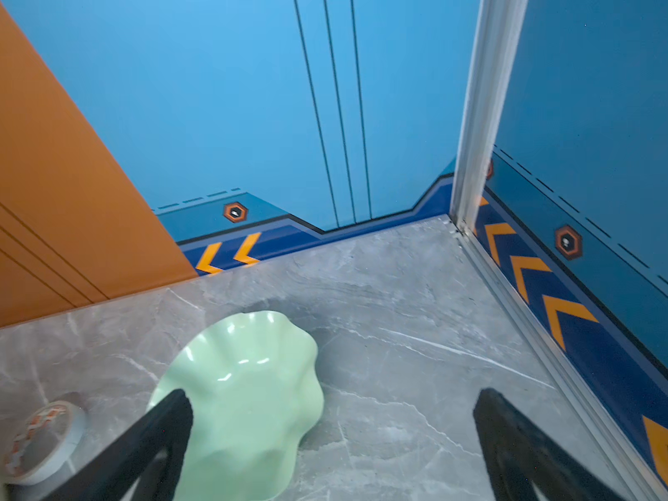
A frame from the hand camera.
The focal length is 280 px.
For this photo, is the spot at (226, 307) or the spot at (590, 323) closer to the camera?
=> The spot at (590, 323)
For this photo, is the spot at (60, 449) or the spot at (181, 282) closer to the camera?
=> The spot at (60, 449)
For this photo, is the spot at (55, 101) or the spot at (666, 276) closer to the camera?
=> The spot at (666, 276)
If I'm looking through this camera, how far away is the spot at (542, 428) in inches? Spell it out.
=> Thirteen inches
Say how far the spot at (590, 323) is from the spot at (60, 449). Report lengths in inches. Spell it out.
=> Twenty-nine inches
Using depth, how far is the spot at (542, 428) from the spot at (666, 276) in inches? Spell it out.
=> Eight inches
